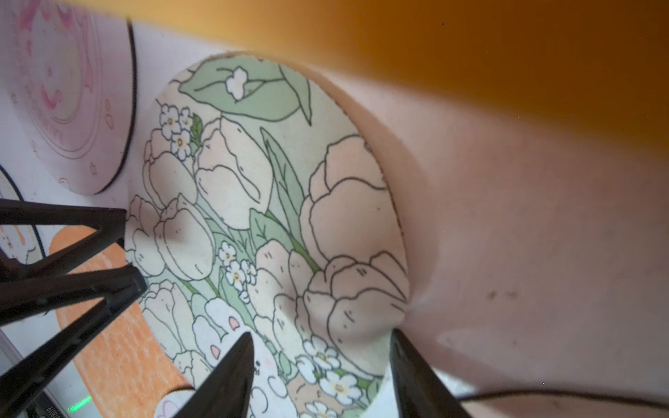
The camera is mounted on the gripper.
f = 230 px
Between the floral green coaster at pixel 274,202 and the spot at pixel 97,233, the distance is thirteen centimetres.
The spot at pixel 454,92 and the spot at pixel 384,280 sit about seven centimetres from each other.
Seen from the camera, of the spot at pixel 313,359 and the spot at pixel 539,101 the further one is the spot at pixel 313,359.
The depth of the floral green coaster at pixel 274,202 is ten centimetres.
